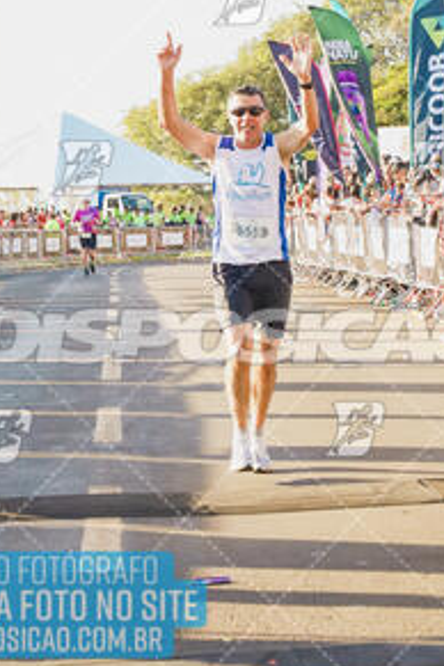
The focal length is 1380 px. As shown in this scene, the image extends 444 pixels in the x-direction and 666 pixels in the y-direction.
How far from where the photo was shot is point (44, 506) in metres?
6.51

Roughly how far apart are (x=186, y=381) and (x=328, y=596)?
684cm

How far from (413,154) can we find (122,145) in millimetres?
34780

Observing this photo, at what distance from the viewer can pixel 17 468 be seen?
7604mm

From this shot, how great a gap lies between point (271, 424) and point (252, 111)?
8.09 feet

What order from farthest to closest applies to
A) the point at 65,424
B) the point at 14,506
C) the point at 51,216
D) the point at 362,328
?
the point at 51,216
the point at 362,328
the point at 65,424
the point at 14,506

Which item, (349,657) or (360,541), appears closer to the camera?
(349,657)

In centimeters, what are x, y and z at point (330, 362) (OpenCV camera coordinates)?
(101, 27, 1291)

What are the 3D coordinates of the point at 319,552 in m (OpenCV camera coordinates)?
(0.39, 0.87, 5.60)

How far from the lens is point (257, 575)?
17.2ft

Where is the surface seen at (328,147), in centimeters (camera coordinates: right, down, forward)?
(205, -356, 2639)

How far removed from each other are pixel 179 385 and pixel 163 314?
804 cm

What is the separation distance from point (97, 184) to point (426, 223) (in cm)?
3680

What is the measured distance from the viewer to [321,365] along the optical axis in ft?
41.7

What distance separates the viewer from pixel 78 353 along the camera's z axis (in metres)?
14.1

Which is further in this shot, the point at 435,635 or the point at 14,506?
the point at 14,506

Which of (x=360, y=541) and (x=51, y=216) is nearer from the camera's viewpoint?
(x=360, y=541)

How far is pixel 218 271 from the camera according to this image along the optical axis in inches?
308

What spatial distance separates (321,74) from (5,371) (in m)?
16.9

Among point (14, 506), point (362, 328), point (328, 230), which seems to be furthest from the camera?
point (328, 230)

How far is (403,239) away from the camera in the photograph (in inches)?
750

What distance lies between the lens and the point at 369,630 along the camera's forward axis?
452 centimetres

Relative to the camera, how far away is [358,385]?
11.2 metres
